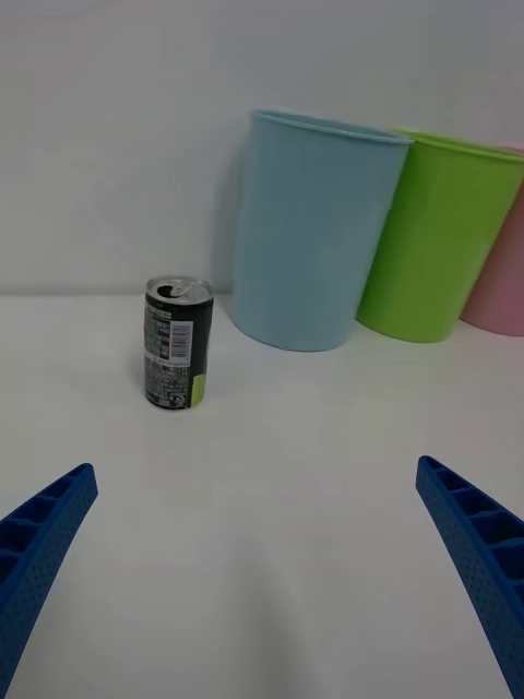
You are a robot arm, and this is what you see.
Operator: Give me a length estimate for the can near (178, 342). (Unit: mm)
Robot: Roughly 111 mm
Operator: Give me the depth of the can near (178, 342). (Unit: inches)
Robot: Roughly 12.9 in
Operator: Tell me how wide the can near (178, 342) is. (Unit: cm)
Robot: Roughly 5.0 cm
